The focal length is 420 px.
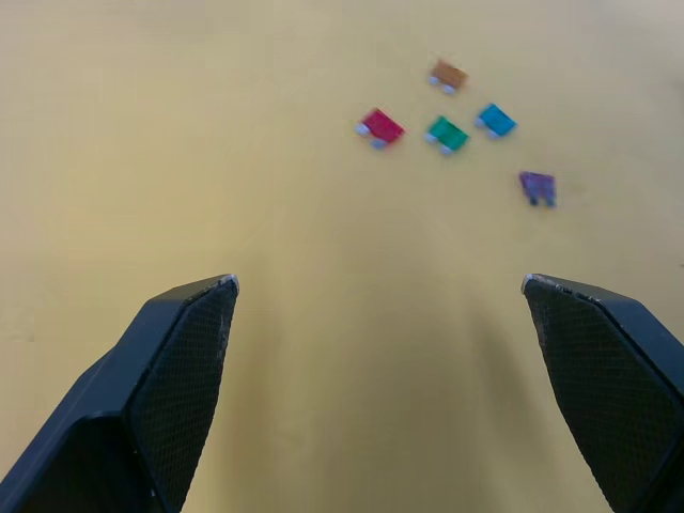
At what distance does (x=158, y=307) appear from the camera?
72mm

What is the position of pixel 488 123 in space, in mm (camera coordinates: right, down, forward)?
(79, -72, 229)

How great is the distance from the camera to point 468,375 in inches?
5.49

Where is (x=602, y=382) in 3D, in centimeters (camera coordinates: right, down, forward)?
(4.5, 2.2, 7.3)

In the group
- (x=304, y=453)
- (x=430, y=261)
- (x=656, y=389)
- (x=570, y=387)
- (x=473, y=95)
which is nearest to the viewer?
(x=656, y=389)

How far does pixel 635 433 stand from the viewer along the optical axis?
65mm

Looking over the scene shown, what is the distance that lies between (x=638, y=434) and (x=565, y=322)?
0.024 metres

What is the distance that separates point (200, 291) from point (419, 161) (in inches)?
5.91

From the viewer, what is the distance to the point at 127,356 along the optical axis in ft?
0.204

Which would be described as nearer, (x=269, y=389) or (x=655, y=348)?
(x=655, y=348)

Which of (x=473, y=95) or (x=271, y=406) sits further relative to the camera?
(x=473, y=95)

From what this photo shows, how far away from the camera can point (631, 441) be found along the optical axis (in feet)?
0.215

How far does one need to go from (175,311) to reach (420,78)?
0.213 m

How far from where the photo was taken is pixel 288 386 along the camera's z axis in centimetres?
12.6

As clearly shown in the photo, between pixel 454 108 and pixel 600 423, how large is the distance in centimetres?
19.4

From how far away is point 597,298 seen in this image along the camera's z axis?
0.245 ft

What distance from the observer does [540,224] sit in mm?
201
